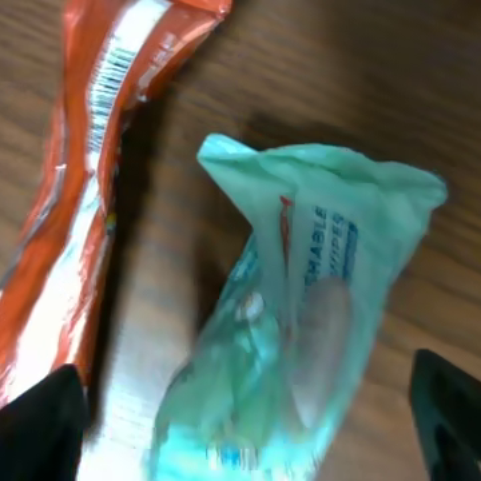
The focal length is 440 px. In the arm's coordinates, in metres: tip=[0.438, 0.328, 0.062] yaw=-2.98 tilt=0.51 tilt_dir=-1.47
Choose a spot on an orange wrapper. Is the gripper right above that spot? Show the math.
Orange wrapper: at (82, 227)
Spot straight below the gripper: (233, 367)
Offset right in the picture ~ -0.046 m
Offset up in the picture ~ 0.041 m
Picture right, in the arm's axes = (cos(yaw), sin(yaw)) = (cos(-2.98), sin(-2.98)) = (-0.987, -0.161)
Picture up, in the arm's axes = (-sin(yaw), cos(yaw)) = (0.161, -0.987)
Move = offset right * picture right + offset up * picture up = -0.046 * (-0.987, -0.161) + 0.041 * (0.161, -0.987) = (0.052, -0.033) m
New position = tip + move = (0.438, 0.328) + (0.052, -0.033) = (0.490, 0.295) m
Length of the move = sqrt(0.052**2 + (-0.033)**2) = 0.062 m
Lined up (within 0.02 m)? 0.062 >= 0.02, so no
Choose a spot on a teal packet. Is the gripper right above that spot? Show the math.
Teal packet: at (307, 294)
Spot straight below the gripper: (233, 367)
Offset right in the picture ~ 0.020 m
Offset up in the picture ~ 0.021 m
Picture right, in the arm's axes = (cos(yaw), sin(yaw)) = (cos(-2.98), sin(-2.98)) = (-0.987, -0.161)
Picture up, in the arm's axes = (-sin(yaw), cos(yaw)) = (0.161, -0.987)
Move = offset right * picture right + offset up * picture up = 0.020 * (-0.987, -0.161) + 0.021 * (0.161, -0.987) = (-0.016, -0.024) m
New position = tip + move = (0.438, 0.328) + (-0.016, -0.024) = (0.422, 0.304) m
Length of the move = sqrt((-0.016)**2 + (-0.024)**2) = 0.029 m
Lined up (within 0.02 m)? 0.029 >= 0.02, so no
